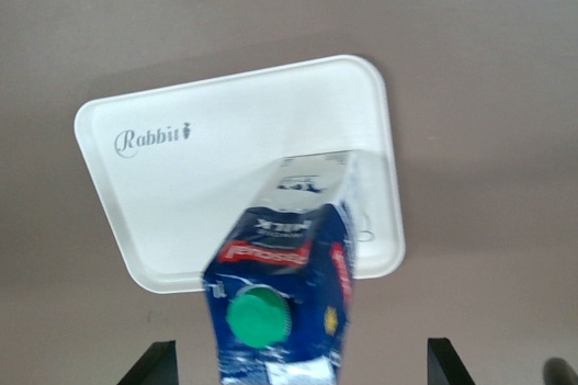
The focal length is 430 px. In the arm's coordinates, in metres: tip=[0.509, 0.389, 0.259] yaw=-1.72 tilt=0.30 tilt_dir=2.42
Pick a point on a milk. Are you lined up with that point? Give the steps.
Milk: at (290, 289)
Going straight down, the gripper lands at: (355, 175)
Offset right in the picture ≈ -0.019 m
Offset up in the picture ≈ -0.013 m
Picture right, in the arm's axes = (cos(yaw), sin(yaw)) = (cos(-1.72), sin(-1.72)) = (-0.149, -0.989)
Picture up, in the arm's axes = (-sin(yaw), cos(yaw)) = (0.989, -0.149)
Move = offset right * picture right + offset up * picture up = -0.019 * (-0.149, -0.989) + (-0.013) * (0.989, -0.149) = (-0.010, 0.021) m
New position = tip + move = (0.509, 0.389) + (-0.010, 0.021) = (0.499, 0.410) m
Length of the move = sqrt((-0.010)^2 + 0.021^2) = 0.023 m
Lined up (within 0.02 m)? 0.023 >= 0.02, so no
